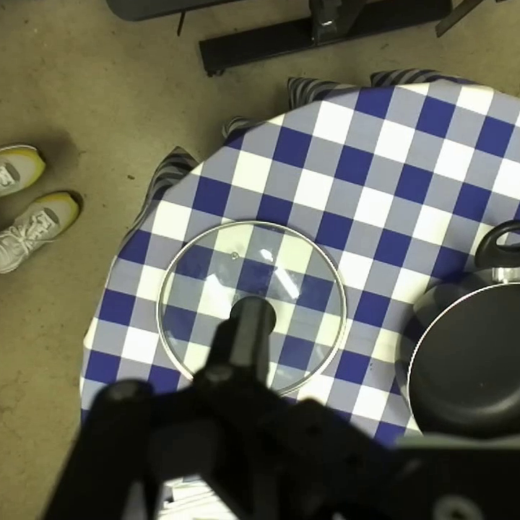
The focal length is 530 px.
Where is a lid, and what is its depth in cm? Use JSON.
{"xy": [251, 257], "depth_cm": 68.2}
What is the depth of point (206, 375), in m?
0.113
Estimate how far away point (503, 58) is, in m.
1.392
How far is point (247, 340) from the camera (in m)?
0.131
